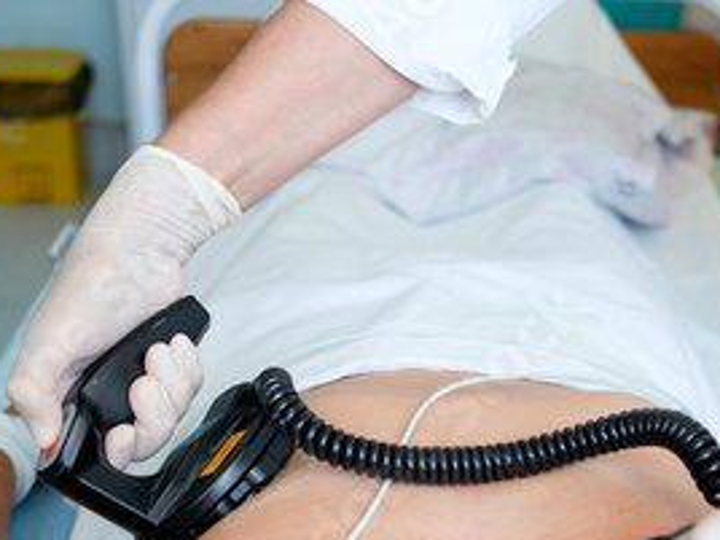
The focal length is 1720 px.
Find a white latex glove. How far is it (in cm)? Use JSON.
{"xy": [122, 299], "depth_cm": 103.7}
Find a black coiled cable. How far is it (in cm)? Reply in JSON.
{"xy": [498, 455], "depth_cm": 97.2}
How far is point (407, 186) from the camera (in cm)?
153.5
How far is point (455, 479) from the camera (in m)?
0.969
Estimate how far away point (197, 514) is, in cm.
98.8
